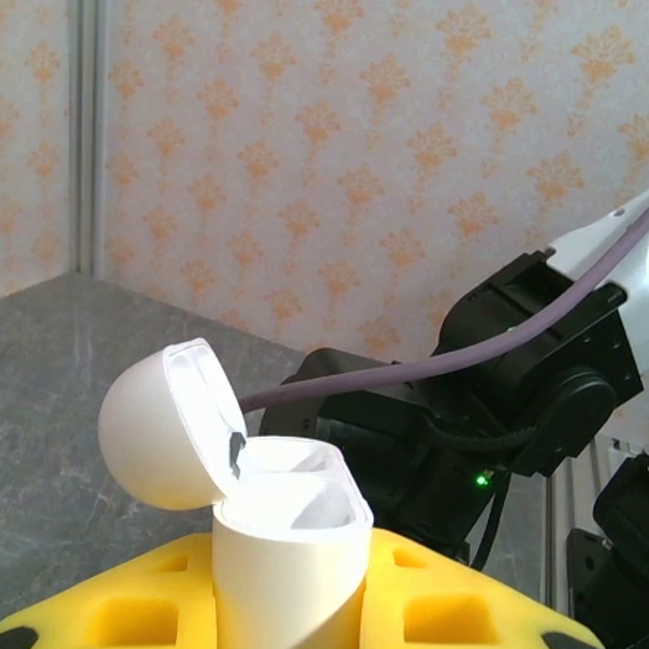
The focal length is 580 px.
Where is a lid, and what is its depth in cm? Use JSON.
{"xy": [170, 428], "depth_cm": 6.7}
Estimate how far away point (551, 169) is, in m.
0.630
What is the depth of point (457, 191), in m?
0.676
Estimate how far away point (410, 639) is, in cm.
6.9
